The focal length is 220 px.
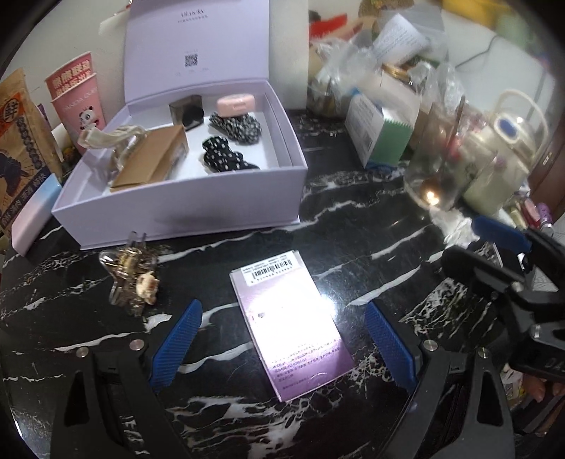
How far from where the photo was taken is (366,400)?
10.9 cm

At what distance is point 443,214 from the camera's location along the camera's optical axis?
19.5 centimetres

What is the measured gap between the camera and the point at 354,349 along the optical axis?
0.130 meters

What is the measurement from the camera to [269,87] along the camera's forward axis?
0.241 m

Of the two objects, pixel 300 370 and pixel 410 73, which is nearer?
pixel 300 370

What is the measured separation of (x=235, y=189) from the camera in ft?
0.462

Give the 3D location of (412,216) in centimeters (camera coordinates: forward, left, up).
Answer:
(20.3, -14.2, 2.4)

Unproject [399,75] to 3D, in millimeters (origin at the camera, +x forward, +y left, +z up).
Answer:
(257, -209, 289)

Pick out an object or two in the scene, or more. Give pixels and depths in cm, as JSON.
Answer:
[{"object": "tan box", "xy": [150, 160], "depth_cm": 16.2}, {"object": "pink case", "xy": [236, 105], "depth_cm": 21.9}, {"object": "open lilac gift box", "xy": [183, 166], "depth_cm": 21.5}, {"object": "small purple carton", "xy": [291, 323], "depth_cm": 12.4}]

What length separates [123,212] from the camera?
0.432 ft

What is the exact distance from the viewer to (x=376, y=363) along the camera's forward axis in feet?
0.408

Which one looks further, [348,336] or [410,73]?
[410,73]

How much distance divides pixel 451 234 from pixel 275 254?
0.189 meters

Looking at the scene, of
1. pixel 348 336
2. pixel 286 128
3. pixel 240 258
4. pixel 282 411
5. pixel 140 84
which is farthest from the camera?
pixel 140 84

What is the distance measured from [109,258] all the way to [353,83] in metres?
0.338

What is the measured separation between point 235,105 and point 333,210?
0.170 meters

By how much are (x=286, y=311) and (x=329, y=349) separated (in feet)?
0.117

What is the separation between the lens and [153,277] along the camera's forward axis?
0.425ft
